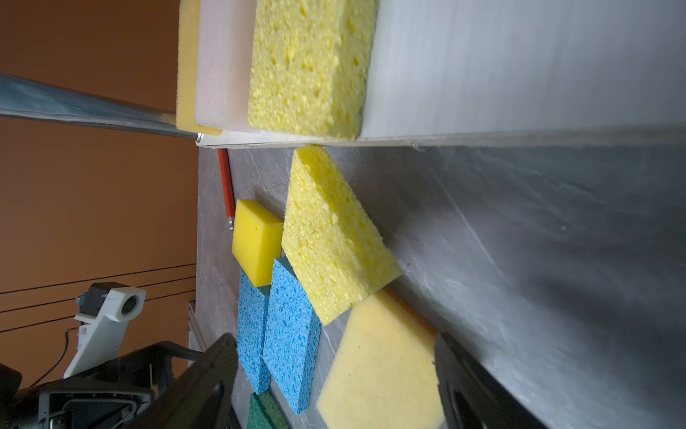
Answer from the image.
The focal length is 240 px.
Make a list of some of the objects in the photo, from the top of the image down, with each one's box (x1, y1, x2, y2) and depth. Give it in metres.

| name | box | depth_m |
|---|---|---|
| yellow sponge | [248, 0, 379, 140] | 0.094 |
| yellow sponge | [176, 0, 222, 136] | 0.208 |
| white sponge | [195, 0, 256, 132] | 0.135 |
| yellow sponge | [282, 146, 401, 326] | 0.119 |
| red pencil | [218, 149, 235, 230] | 0.397 |
| yellow sponge | [232, 200, 283, 287] | 0.260 |
| blue sponge | [263, 257, 322, 414] | 0.230 |
| blue sponge | [237, 270, 270, 395] | 0.297 |
| yellow sponge | [317, 291, 444, 429] | 0.143 |

